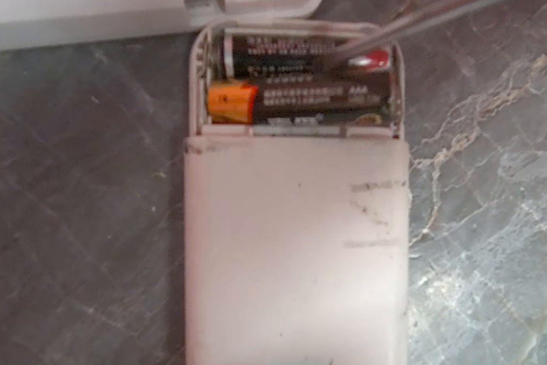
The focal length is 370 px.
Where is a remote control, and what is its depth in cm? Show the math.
Pixel: (295, 271)
Edge pixels: (184, 287), (406, 287)
Apparent span = 406 - 184 = 222 px
Real span ≈ 5.2 cm
Distance from the camera = focal length * real span / apparent span = 370 * 5.2 / 222 = 8.7 cm
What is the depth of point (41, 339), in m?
0.09
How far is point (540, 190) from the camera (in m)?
0.11
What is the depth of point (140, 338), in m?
0.10
